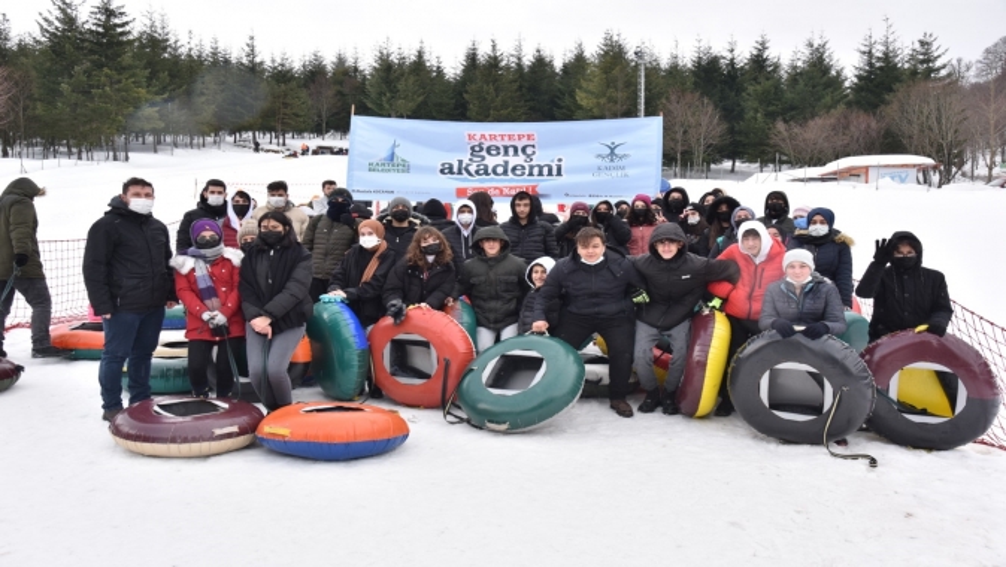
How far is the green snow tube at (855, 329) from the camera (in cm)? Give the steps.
Edges: (858, 313), (858, 353)
Real span ≈ 31.8 cm
Span in the image = 353 - 313 = 40 px
Focal length ≈ 680 px
Depth = focal length · real span / span in the image = 680 · 31.8 / 40 = 540.6 cm
